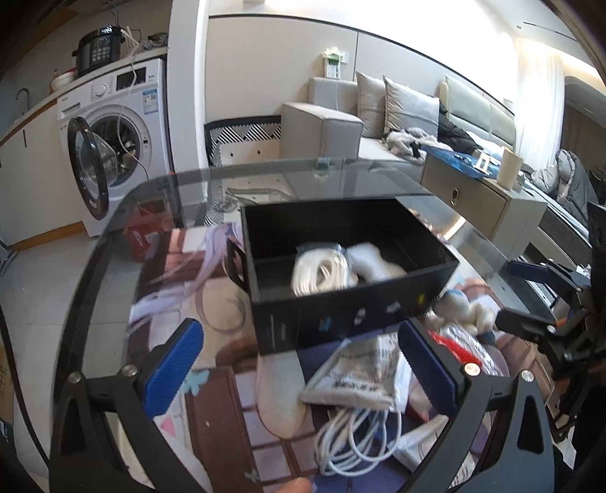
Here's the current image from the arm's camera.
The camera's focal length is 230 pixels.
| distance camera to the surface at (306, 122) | 98 cm |
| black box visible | Yes |
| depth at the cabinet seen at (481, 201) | 61 cm |
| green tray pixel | Green tray not visible |
